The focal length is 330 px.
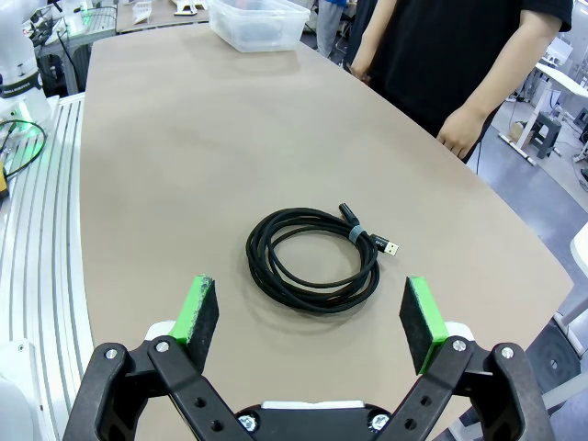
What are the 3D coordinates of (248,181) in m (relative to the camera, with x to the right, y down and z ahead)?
(-0.059, -0.060, 0.419)

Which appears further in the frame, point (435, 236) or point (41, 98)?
point (41, 98)

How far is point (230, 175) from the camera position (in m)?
0.42

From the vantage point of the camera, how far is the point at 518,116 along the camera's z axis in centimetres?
325.0

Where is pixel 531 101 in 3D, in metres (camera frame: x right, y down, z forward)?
(3.635, -1.942, 3.885)

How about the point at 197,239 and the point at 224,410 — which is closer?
the point at 224,410

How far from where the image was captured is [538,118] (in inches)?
102.09

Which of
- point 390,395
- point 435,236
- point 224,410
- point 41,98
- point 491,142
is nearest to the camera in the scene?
point 224,410

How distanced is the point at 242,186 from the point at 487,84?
0.55 meters

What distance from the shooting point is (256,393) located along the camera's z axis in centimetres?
24.8

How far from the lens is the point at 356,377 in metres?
0.27

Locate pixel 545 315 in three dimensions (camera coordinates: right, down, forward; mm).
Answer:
(327, 114, 333)

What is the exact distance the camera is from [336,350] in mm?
284

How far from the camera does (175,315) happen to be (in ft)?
0.93

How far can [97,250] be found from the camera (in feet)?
1.04

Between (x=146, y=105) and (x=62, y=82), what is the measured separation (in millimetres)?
2445

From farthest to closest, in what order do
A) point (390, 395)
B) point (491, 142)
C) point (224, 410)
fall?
point (491, 142), point (390, 395), point (224, 410)

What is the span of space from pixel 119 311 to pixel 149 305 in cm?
3.0

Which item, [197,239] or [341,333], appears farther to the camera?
[197,239]

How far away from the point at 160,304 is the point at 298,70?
0.62 m

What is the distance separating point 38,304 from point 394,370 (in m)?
0.51

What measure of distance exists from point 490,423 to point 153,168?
0.44 meters

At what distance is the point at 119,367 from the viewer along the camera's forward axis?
0.265 ft
